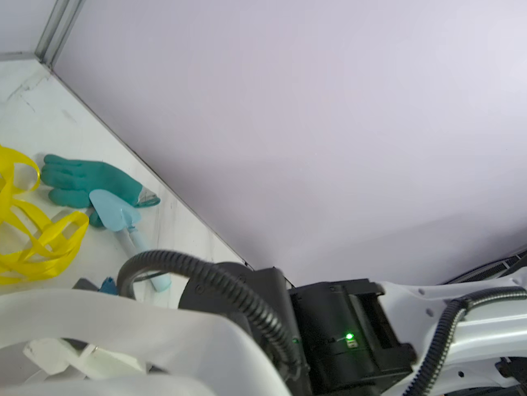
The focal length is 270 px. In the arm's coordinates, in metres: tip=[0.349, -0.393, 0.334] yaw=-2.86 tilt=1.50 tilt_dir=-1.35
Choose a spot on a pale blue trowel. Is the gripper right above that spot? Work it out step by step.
Pale blue trowel: at (119, 212)
Where the gripper would land: below the picture
Gap right in the picture ≈ -0.010 m
Gap up in the picture ≈ 0.304 m
Picture right, in the arm's axes = (cos(yaw), sin(yaw)) = (cos(-2.86), sin(-2.86)) = (-0.961, -0.278)
Picture up, in the arm's axes = (-sin(yaw), cos(yaw)) = (0.278, -0.961)
Move = gap right × picture right + gap up × picture up = -0.010 × (-0.961, -0.278) + 0.304 × (0.278, -0.961) = (0.094, -0.289) m
Target = tip + move = (0.349, -0.393) + (0.094, -0.289) = (0.443, -0.682) m
Distance to move = √(0.094² + (-0.289)²) = 0.304 m
Lined up (within 0.02 m)? 0.304 ≥ 0.02, so no
